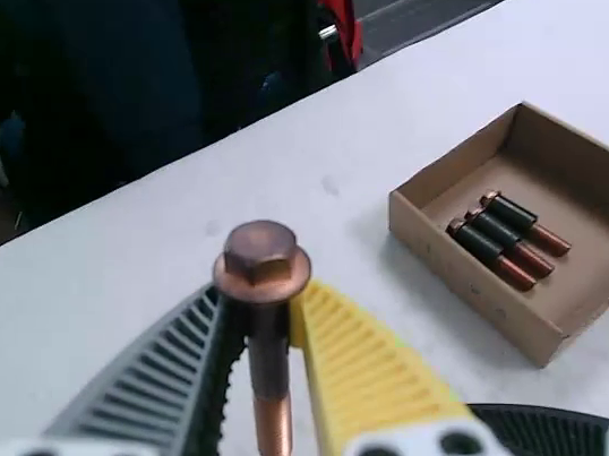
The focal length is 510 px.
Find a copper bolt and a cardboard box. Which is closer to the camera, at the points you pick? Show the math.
Copper bolt: pixel (262, 269), depth ≈ 11.5 cm
Cardboard box: pixel (584, 190), depth ≈ 44.8 cm
Compare the depths: 11.5 < 44.8
Closer: copper bolt
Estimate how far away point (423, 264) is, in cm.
42.6
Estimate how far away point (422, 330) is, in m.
0.389
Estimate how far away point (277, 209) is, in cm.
47.7
